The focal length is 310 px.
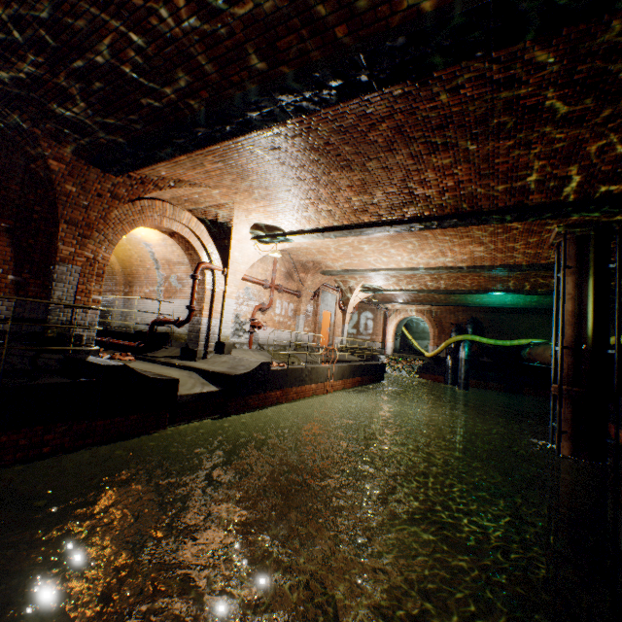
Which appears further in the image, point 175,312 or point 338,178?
point 175,312

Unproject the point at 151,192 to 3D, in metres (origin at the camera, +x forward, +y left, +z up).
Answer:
(7.69, 3.95, 2.92)

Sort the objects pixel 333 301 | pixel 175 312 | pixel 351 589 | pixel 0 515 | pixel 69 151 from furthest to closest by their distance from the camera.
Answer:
pixel 333 301
pixel 175 312
pixel 351 589
pixel 69 151
pixel 0 515

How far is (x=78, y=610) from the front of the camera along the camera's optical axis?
5.64 m

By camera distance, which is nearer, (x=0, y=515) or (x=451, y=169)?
(x=0, y=515)

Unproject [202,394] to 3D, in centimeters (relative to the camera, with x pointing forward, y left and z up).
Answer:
(802, 279, -214)

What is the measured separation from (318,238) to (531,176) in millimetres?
5590

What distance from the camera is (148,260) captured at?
13117mm

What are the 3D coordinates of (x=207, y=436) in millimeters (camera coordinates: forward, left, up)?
(8305, 2764, -3361)

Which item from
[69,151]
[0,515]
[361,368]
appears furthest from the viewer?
[361,368]

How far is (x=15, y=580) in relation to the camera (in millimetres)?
4871

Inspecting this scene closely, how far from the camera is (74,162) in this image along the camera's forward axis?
6.38 meters

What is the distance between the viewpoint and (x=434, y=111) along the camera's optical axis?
183 inches

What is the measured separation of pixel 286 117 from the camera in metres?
4.53

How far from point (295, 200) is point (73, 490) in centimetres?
770

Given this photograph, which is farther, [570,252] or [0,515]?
[570,252]

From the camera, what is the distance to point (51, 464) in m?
5.22

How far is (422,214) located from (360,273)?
6573mm

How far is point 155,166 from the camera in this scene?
675 cm

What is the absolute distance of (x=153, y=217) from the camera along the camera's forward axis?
8.91 m

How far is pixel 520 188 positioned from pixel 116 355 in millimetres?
12398

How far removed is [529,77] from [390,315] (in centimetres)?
2492

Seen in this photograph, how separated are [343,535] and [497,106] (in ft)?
38.5
